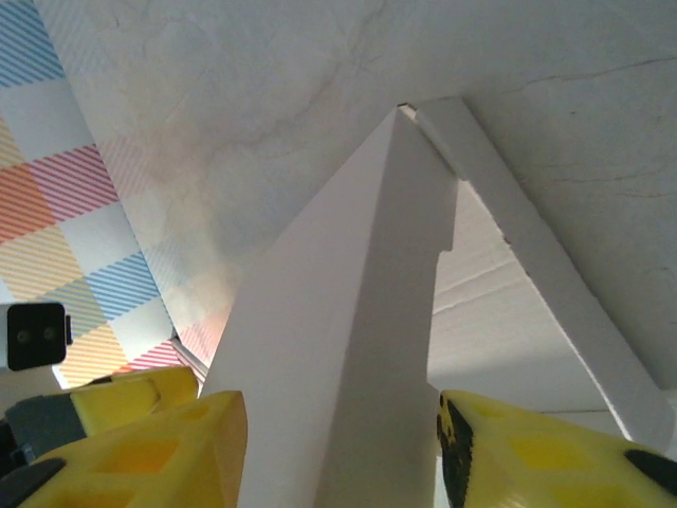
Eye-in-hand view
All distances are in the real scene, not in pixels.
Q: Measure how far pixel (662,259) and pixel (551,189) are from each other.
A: 1.5 inches
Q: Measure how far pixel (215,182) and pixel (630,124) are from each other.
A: 10.8 inches
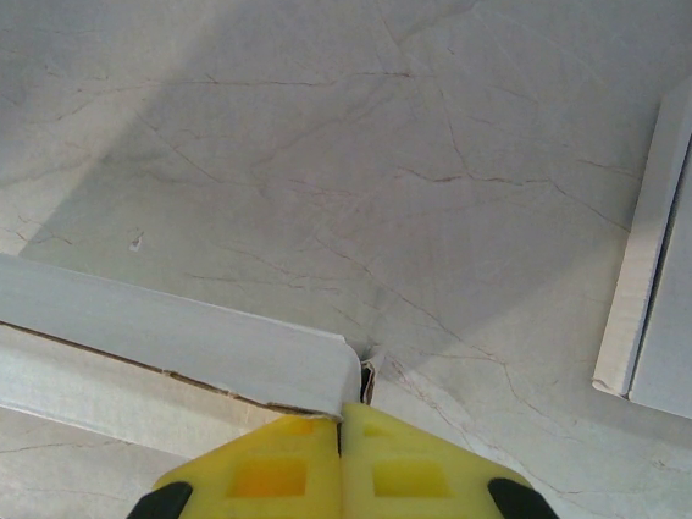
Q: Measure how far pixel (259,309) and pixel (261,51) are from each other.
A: 5.1 inches
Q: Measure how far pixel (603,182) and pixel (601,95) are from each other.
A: 1.6 inches
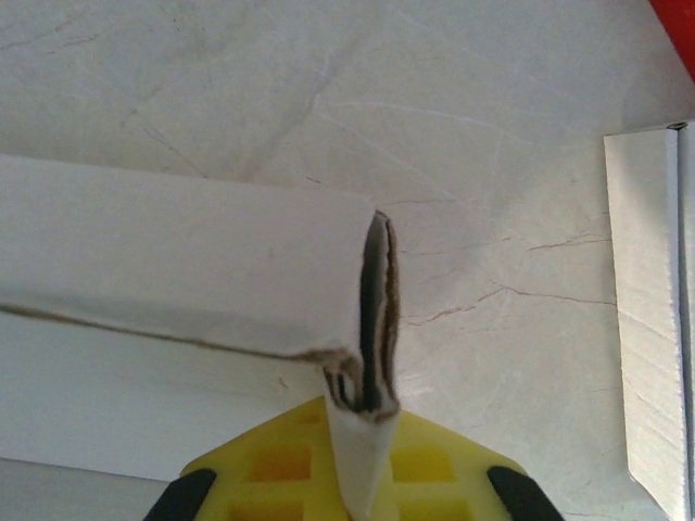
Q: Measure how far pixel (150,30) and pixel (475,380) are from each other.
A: 6.3 inches
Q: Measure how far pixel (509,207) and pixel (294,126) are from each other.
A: 3.0 inches
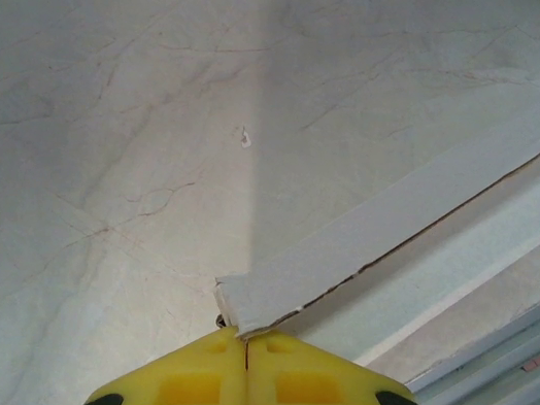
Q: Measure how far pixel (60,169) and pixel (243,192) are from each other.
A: 3.8 inches
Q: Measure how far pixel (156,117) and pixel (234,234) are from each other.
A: 3.0 inches
